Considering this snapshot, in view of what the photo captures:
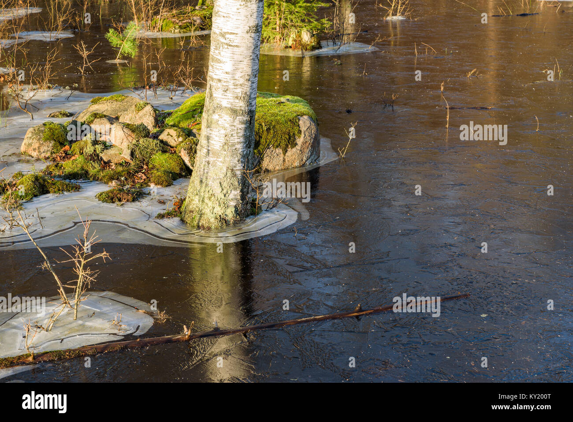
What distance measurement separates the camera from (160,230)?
7.18 meters

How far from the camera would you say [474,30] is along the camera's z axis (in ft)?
73.2

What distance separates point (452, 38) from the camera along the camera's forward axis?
2086cm

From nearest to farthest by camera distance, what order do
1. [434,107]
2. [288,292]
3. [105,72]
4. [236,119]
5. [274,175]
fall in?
[288,292] → [236,119] → [274,175] → [434,107] → [105,72]

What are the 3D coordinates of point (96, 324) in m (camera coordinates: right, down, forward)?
(-1.76, 1.05, 5.22)

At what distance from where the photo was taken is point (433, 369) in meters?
4.66

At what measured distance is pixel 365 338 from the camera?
5.09 metres

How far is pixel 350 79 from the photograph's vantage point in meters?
15.5

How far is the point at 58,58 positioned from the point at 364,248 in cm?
1440

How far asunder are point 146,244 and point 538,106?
9802 millimetres

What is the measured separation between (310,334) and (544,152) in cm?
675

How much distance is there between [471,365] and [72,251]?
456 centimetres

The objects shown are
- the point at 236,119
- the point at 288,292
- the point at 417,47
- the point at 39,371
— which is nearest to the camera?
the point at 39,371

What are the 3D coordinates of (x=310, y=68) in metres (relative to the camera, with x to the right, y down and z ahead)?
(0.72, -4.29, 16.97)

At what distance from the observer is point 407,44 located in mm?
20109

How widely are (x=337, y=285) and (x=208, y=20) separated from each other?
2100 cm

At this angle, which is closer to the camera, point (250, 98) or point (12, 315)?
point (12, 315)

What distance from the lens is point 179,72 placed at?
600 inches

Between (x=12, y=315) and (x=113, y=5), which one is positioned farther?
(x=113, y=5)

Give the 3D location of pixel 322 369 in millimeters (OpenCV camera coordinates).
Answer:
(298, 1315, 4676)

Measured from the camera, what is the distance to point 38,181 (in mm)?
8219

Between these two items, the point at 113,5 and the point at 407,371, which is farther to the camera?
the point at 113,5

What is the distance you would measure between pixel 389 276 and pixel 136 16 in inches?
784
